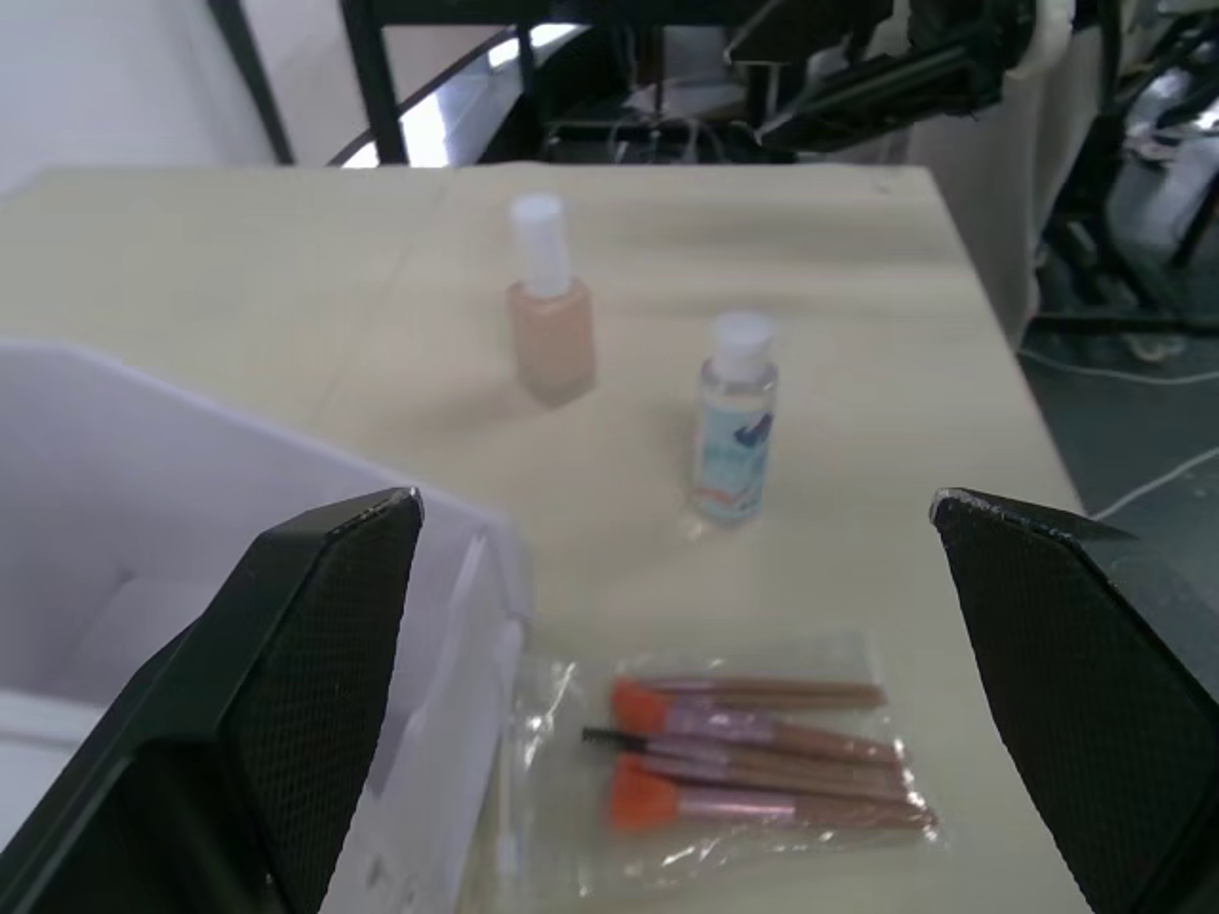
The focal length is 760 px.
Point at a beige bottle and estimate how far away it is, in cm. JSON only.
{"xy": [547, 303], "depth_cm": 37.8}
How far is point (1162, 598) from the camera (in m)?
0.064
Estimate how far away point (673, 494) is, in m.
0.370
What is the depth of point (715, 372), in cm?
30.3
